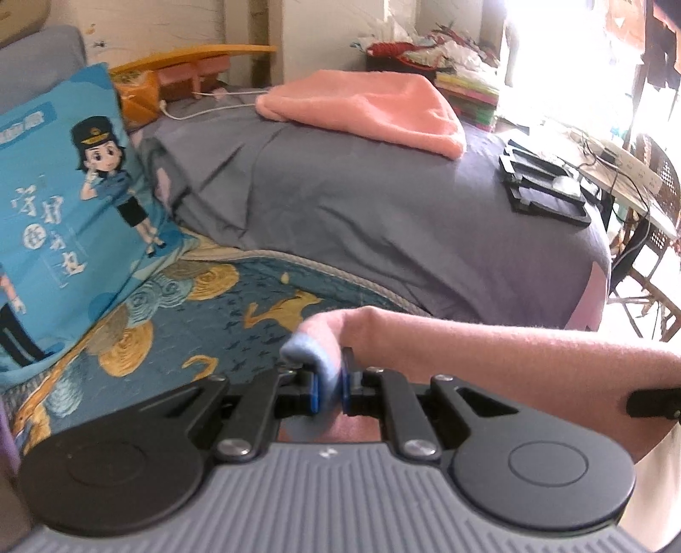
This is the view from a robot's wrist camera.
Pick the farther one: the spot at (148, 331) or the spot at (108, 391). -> spot at (148, 331)
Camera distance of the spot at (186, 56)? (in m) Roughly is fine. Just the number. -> 0.40
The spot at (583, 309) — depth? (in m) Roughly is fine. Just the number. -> 0.28
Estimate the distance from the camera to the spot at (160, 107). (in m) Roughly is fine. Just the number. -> 0.44
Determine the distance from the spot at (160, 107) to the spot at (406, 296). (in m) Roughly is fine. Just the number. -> 0.51
